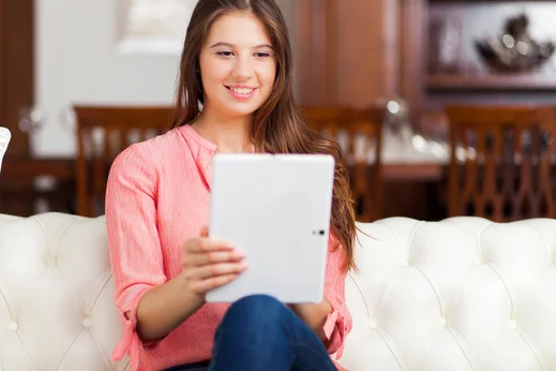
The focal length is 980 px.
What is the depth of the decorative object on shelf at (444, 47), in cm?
497.7
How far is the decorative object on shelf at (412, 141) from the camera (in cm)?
394.9
